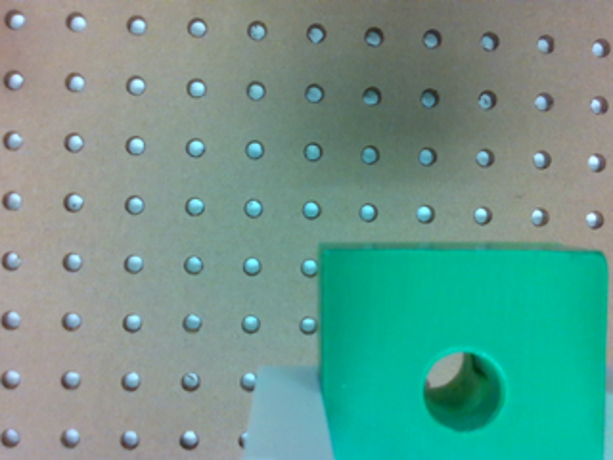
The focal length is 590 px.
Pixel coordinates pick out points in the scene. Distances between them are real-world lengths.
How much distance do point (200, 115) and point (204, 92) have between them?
10 millimetres

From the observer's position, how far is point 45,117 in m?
0.251

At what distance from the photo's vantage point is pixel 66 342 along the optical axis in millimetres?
254

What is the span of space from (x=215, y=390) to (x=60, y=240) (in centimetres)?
9.3

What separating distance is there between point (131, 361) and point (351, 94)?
150 mm

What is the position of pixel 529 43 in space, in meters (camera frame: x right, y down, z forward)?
(0.098, -0.082, 0.261)

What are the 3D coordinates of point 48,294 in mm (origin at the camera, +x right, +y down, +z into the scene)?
(-111, 28, 253)

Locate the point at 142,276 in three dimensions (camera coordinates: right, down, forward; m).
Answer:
(-0.071, 0.021, 0.255)

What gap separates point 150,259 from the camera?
0.255m

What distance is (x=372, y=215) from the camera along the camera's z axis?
10.30 inches

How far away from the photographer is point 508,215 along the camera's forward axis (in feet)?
0.861

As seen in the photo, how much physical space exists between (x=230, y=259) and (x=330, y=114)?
0.077 meters

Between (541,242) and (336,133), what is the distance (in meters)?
0.103

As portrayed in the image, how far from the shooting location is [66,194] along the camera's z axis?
0.829ft

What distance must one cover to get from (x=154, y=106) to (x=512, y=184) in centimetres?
16.0

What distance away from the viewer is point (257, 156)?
0.845ft

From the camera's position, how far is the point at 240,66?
0.254 meters

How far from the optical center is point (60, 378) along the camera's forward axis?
10.03 inches
